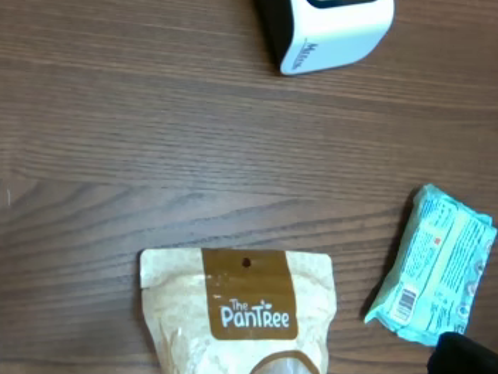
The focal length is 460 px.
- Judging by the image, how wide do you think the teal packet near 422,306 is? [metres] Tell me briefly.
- 0.072 meters, roughly.
